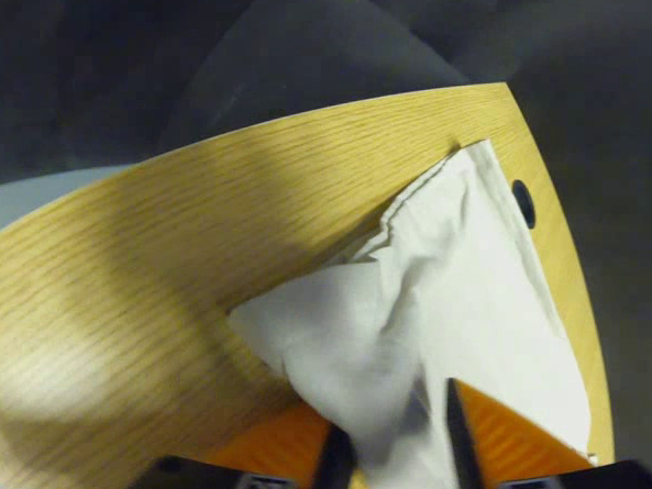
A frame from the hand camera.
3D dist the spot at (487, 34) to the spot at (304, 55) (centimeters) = 23
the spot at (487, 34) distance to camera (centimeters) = 32
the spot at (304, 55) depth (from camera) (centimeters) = 39
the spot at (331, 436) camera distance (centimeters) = 10
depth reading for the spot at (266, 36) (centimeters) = 36
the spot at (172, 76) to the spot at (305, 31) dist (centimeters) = 20
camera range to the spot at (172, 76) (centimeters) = 41
